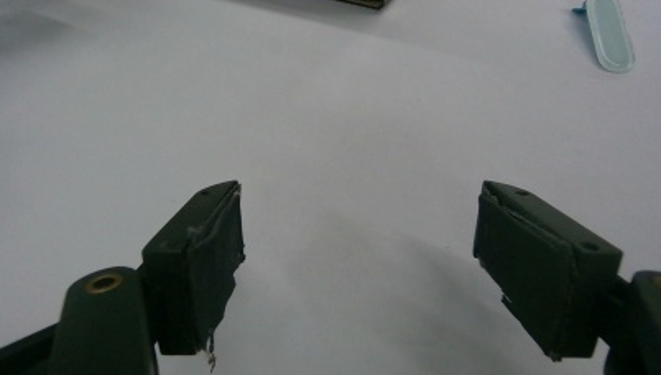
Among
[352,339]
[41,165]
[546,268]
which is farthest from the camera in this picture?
[41,165]

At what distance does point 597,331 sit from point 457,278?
5.0cm

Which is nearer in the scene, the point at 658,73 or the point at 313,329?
the point at 313,329

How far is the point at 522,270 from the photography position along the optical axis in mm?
80

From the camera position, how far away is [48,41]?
21.5cm

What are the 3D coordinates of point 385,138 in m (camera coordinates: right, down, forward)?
(0.023, -0.021, 0.152)

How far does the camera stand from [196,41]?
0.666 feet

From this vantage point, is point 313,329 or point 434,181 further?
point 434,181

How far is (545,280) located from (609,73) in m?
0.14

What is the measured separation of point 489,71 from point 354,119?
0.231ft

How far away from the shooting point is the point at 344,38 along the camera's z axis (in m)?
0.19

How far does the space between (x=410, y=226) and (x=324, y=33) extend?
12.4 cm

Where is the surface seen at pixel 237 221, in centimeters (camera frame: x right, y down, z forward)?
(-2.4, 0.9, 9.0)

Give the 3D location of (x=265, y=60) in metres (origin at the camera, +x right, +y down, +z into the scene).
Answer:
(-0.034, -0.068, 0.188)

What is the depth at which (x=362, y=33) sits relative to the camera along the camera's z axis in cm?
19.4

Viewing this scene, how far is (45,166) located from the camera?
159 mm

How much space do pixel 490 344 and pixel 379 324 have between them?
3.4cm

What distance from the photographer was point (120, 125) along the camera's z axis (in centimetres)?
17.0

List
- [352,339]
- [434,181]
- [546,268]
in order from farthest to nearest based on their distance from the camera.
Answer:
[434,181] > [352,339] > [546,268]

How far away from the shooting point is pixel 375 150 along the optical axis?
14.9cm

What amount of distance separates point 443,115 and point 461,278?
0.240 ft

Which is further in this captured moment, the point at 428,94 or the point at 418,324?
the point at 428,94

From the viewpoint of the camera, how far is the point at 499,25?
18.9cm
